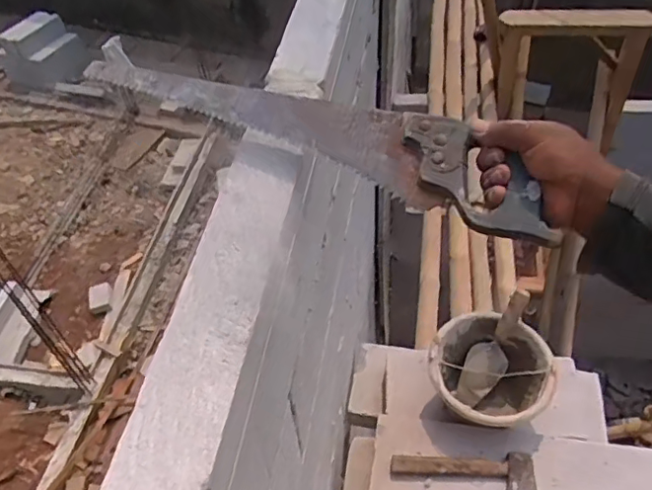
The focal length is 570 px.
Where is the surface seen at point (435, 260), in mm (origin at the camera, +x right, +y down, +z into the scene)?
(346, 48, 1792)

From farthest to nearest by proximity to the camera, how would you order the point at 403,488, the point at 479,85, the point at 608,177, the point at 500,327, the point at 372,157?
the point at 479,85
the point at 500,327
the point at 403,488
the point at 372,157
the point at 608,177

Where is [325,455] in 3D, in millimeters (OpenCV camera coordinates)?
(-2, 456, 1235)

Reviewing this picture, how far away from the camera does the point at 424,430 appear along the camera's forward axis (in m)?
1.20

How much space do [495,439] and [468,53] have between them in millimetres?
2077

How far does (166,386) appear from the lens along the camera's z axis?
0.44m

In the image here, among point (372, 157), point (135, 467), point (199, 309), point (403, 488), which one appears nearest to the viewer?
point (135, 467)

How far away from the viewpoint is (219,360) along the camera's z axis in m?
0.45

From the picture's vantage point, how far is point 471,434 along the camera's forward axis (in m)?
1.19

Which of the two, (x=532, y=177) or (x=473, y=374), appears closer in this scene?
(x=532, y=177)

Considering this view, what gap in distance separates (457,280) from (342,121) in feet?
4.48

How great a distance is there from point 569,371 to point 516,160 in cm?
103.6

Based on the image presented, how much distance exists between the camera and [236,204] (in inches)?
22.16

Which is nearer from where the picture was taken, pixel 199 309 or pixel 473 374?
pixel 199 309

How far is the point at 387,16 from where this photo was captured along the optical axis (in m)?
1.50

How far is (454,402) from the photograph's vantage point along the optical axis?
3.693ft

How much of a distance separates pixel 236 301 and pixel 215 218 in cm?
10.5

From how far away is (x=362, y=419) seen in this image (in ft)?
4.66

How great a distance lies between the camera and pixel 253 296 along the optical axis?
1.605 feet

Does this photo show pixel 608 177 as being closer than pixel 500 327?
Yes

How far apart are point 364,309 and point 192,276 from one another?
1646 mm

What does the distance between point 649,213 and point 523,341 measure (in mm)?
894

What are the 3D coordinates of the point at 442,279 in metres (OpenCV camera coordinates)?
(0.381, 0.111, 1.858)
